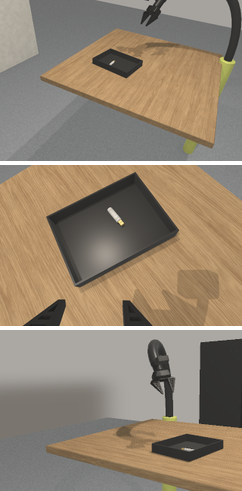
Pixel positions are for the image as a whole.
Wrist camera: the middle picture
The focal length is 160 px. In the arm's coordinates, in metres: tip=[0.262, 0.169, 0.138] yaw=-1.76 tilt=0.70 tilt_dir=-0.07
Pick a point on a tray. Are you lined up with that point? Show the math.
Tray: pixel (102, 235)
Where the gripper would land if it went straight down: (116, 299)
Gap right in the picture: about -0.032 m
Gap up in the picture: about 0.133 m
Picture right, in the arm's axes = (cos(yaw), sin(yaw)) = (cos(-1.76), sin(-1.76)) = (-0.188, -0.982)
Picture up, in the arm's axes = (-sin(yaw), cos(yaw)) = (0.982, -0.188)
Move = gap right * picture right + gap up * picture up = -0.032 * (-0.188, -0.982) + 0.133 * (0.982, -0.188) = (0.137, 0.006) m
Goal = tip + move = (0.262, 0.169) + (0.137, 0.006) = (0.399, 0.175) m
Distance to move = sqrt(0.137^2 + 0.006^2) = 0.137 m
Lined up (within 0.02 m)? 0.137 >= 0.02, so no
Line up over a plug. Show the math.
Plug: pixel (115, 216)
Where the gripper would land if it went straight down: (116, 299)
Gap right in the picture: about -0.001 m
Gap up in the picture: about 0.172 m
Picture right, in the arm's axes = (cos(yaw), sin(yaw)) = (cos(-1.76), sin(-1.76)) = (-0.188, -0.982)
Picture up, in the arm's axes = (-sin(yaw), cos(yaw)) = (0.982, -0.188)
Move = gap right * picture right + gap up * picture up = -0.001 * (-0.188, -0.982) + 0.172 * (0.982, -0.188) = (0.169, -0.031) m
Goal = tip + move = (0.262, 0.169) + (0.169, -0.031) = (0.431, 0.138) m
Distance to move = sqrt(0.169^2 + (-0.031)^2) = 0.172 m
Lined up before moving (within 0.02 m)? 0.172 >= 0.02, so no
